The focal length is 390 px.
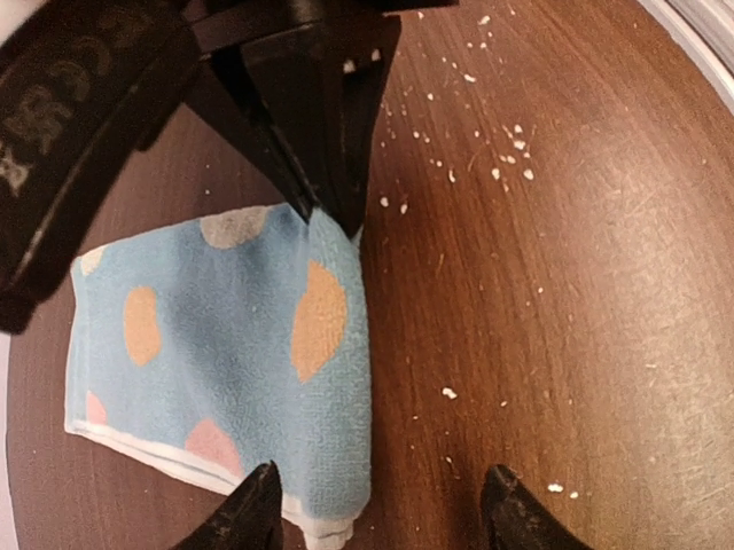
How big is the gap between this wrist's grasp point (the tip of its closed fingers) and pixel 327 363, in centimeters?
3.8

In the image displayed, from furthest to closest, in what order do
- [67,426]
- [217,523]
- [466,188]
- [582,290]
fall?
[67,426]
[466,188]
[582,290]
[217,523]

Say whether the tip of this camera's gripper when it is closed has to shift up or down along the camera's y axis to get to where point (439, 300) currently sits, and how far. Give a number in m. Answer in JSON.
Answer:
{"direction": "up", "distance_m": 0.048}

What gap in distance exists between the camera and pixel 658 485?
9.2 cm

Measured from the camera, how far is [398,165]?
16.5cm

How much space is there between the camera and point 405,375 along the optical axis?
0.139 metres

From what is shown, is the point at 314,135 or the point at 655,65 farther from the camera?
the point at 655,65

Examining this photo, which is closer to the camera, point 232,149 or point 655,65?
point 655,65

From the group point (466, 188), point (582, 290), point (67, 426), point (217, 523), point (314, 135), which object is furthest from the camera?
point (67, 426)

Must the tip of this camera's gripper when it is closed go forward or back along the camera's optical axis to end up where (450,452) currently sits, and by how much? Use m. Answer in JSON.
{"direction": "forward", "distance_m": 0.032}

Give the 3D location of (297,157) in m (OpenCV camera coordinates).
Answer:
(-0.023, -0.037, 0.104)

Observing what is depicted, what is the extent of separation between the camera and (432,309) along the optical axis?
0.463 ft

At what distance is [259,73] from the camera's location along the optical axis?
81mm

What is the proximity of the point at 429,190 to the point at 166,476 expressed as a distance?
0.656 ft

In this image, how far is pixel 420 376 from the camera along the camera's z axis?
0.137m

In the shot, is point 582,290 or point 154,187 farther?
point 154,187

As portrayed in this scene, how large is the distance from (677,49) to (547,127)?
0.089m

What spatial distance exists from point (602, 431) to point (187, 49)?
146 millimetres

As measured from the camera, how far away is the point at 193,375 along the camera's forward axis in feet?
0.538

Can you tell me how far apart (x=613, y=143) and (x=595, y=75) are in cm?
4.0

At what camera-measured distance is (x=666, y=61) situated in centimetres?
12.4

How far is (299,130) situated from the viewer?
3.73 inches

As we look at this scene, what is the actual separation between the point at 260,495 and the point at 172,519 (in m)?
0.147

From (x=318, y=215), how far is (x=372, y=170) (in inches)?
2.18

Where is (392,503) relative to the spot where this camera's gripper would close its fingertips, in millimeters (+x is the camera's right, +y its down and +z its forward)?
(5, 27, 34)

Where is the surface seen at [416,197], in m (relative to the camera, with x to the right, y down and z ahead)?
(0.017, -0.037, 0.157)

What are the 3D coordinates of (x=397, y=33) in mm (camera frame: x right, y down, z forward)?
(7, -87, 113)
